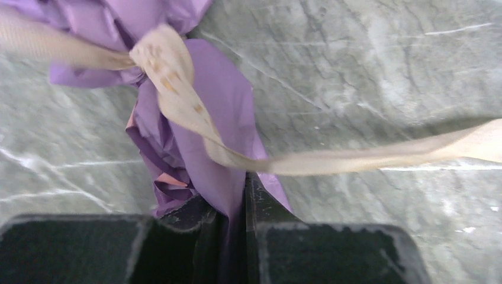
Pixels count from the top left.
Question: Does the cream printed ribbon located at (459, 146) come after or before the image centre in a right-to-left scan?
Options: after | before
Answer: before

Question: Sweeping your eyes across from the right edge, would the purple paper located at (109, 22) be seen before or after the midpoint?
Options: after | before
Answer: after

